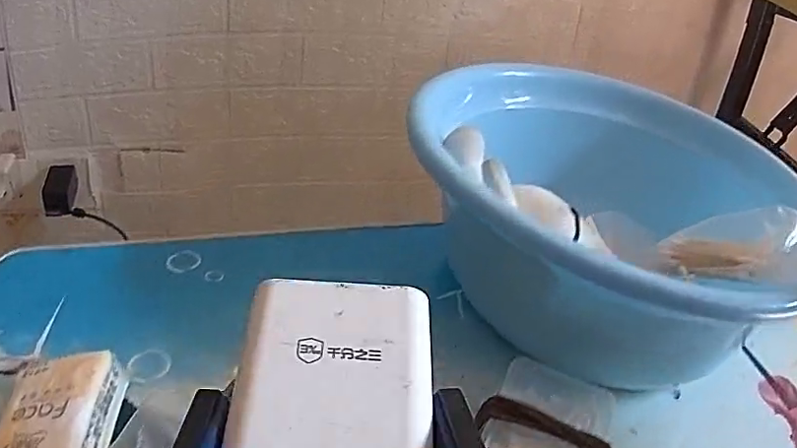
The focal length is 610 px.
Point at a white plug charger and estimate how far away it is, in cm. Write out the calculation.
Position in the image: (333, 394)
Edge pixels: (227, 421), (431, 434)
Apparent span = sqrt((431 - 227)^2 + (434 - 421)^2) = 204 px
Physical span: about 3.6 cm
Depth = focal length * physical span / apparent span = 610 * 3.6 / 204 = 10.8 cm
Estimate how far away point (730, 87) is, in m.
0.739
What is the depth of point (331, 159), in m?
0.857
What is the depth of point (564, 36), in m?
0.777
